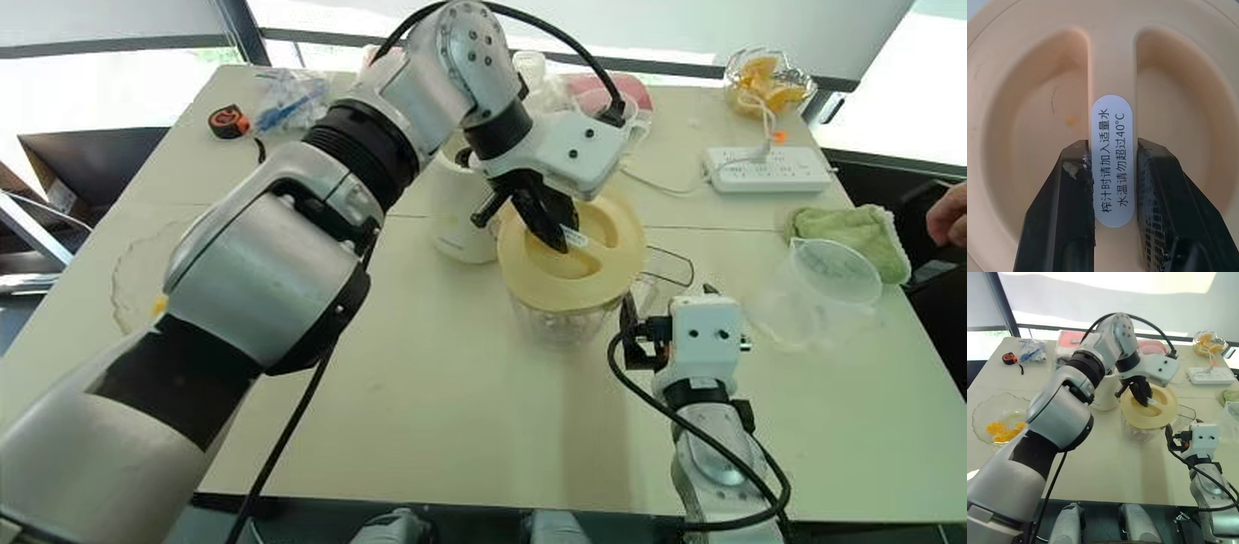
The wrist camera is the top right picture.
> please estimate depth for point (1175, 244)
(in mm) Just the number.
62
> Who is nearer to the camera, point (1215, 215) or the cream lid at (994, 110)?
point (1215, 215)
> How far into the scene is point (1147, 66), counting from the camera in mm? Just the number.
124
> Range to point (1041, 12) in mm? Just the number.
106
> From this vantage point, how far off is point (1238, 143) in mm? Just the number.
108
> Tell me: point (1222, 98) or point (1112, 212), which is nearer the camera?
point (1112, 212)
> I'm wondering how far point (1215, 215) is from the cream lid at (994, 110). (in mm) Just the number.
80
